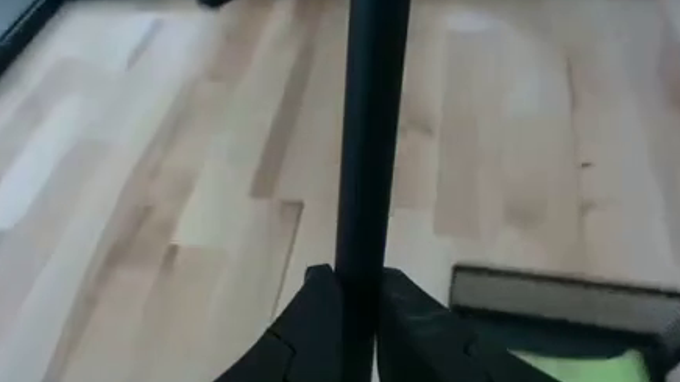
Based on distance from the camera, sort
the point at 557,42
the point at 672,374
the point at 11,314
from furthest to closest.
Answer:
the point at 557,42
the point at 11,314
the point at 672,374

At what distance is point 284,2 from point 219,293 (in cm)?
34.3

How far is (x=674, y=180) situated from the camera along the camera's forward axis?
13.21 inches

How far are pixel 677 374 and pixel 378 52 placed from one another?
0.867 feet

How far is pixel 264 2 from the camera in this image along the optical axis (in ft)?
1.769

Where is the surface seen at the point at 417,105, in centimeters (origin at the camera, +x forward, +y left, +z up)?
(40.8, -6.1, 6.8)

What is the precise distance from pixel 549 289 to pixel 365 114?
0.205 metres

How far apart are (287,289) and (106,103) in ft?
0.891

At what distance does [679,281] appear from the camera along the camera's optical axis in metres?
0.291

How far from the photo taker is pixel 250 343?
29.1cm

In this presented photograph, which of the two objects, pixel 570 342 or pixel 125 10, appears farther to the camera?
pixel 125 10

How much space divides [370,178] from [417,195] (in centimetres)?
26.3

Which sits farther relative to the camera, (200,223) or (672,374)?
(200,223)

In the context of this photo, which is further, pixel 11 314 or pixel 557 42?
pixel 557 42

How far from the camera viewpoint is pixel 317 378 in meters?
0.061

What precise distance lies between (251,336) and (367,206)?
0.740 feet

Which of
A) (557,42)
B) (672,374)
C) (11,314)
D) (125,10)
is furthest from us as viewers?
(125,10)

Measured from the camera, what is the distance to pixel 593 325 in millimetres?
266

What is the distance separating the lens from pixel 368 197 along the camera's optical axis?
0.300ft

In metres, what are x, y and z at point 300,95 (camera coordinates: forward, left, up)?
(0.431, 0.035, 0.081)

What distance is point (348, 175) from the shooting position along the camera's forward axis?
0.301ft

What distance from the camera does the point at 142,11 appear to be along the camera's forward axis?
558mm

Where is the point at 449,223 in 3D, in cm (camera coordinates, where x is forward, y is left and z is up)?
(33.2, -7.1, -2.1)
